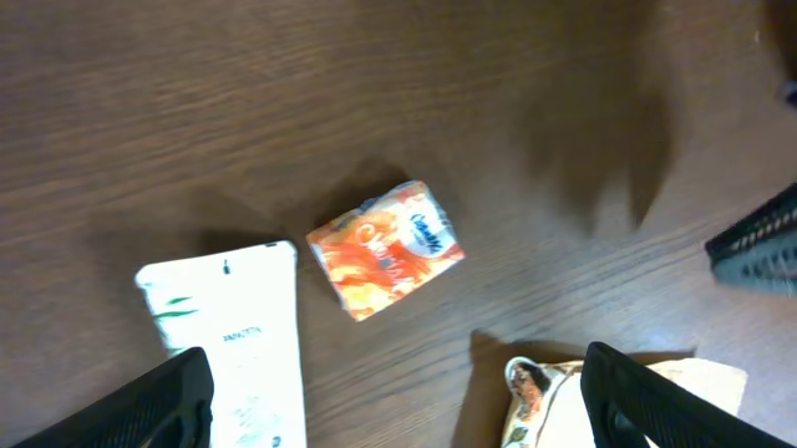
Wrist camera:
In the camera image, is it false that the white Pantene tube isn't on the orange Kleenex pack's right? No.
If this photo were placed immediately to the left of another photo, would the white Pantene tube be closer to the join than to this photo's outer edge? No.
